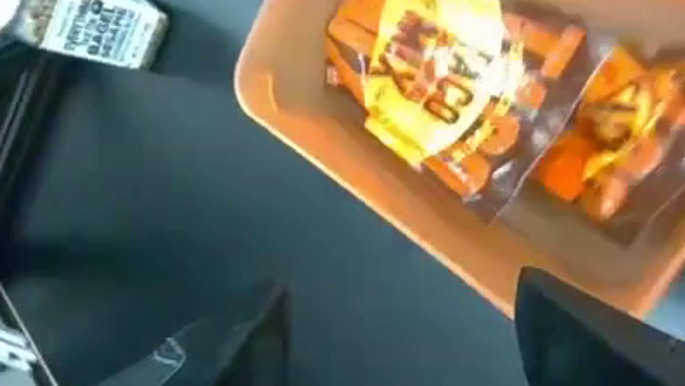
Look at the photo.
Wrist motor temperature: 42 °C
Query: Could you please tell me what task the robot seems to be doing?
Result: Possibly picking or placing packaged items
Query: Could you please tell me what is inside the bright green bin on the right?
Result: The bin is orange, not green; it holds shiny plastic packets.
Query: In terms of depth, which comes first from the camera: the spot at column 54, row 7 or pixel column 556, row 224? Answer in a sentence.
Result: Weighing the spot at column 54, row 7 against pixel column 556, row 224 for camera distance, the nearer is pixel column 556, row 224.
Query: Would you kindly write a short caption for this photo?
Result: Gripper's view above a dark work surface
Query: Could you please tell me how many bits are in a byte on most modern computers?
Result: Eight bits
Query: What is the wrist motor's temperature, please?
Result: 42 °C
